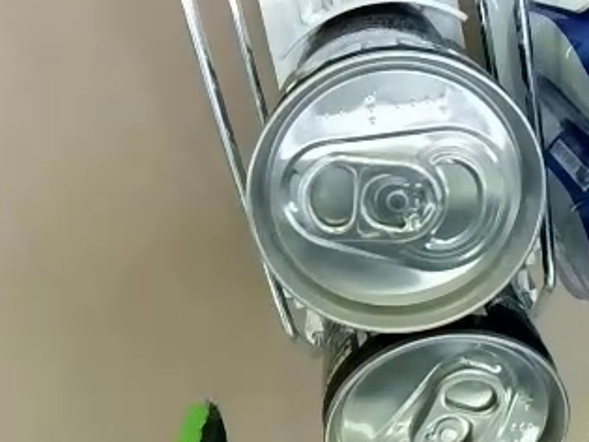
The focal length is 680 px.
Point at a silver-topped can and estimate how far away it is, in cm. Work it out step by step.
Pixel: (445, 420)
Endpoints: (325, 431), (566, 398)
Size in pixels = sqrt((566 - 325)**2 + (431 - 398)**2) = 243 px
Real size ~ 5.1 cm
Distance = focal length * real size / size in pixels = 680 * 5.1 / 243 = 14.3 cm
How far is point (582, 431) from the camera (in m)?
0.30
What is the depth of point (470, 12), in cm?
21.9
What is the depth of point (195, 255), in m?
0.26
